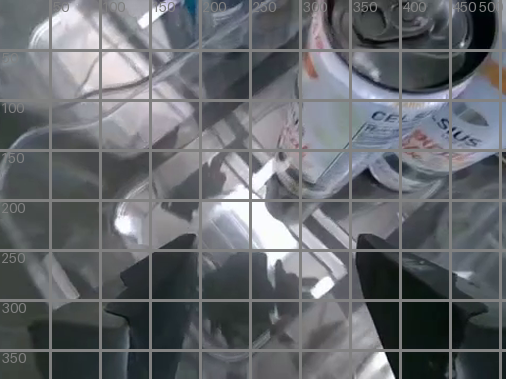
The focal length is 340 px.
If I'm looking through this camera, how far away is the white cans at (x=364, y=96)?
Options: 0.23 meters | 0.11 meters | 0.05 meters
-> 0.11 meters
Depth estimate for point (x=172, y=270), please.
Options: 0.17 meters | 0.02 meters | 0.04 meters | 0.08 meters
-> 0.08 meters
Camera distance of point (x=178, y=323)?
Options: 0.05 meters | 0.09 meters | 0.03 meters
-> 0.09 meters
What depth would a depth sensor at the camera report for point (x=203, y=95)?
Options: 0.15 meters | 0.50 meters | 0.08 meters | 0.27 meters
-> 0.27 meters
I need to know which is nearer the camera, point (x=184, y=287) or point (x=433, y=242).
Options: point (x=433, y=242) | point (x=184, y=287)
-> point (x=184, y=287)
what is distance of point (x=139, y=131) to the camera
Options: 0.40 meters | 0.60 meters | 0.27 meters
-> 0.27 meters
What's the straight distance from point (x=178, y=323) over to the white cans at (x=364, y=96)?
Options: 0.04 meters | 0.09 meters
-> 0.09 meters
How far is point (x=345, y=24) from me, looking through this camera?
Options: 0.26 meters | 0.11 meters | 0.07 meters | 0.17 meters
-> 0.11 meters
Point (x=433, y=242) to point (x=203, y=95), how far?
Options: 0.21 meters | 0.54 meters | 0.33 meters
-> 0.21 meters
